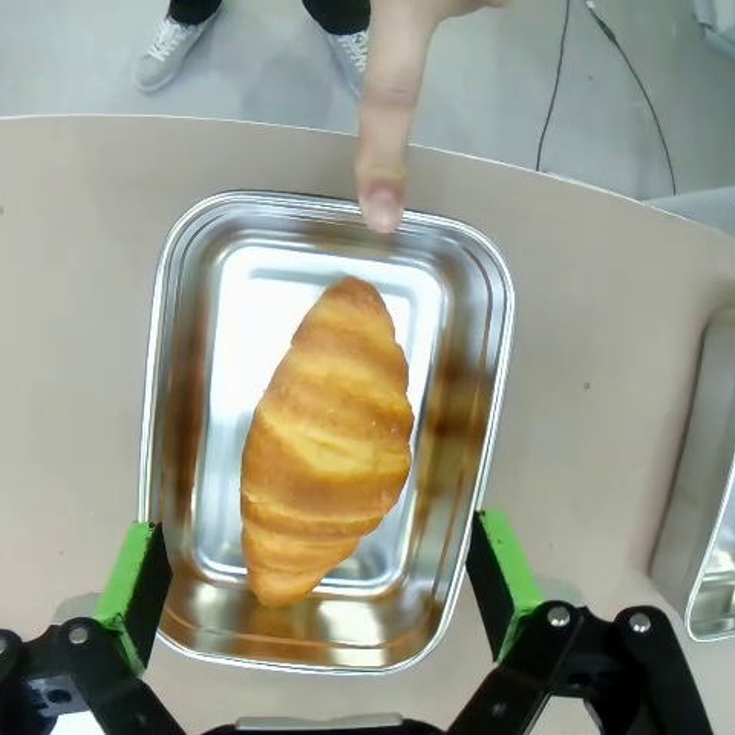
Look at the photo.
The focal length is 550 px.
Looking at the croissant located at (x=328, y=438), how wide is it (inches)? 2.6 in
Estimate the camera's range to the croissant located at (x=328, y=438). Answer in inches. 8.0 in
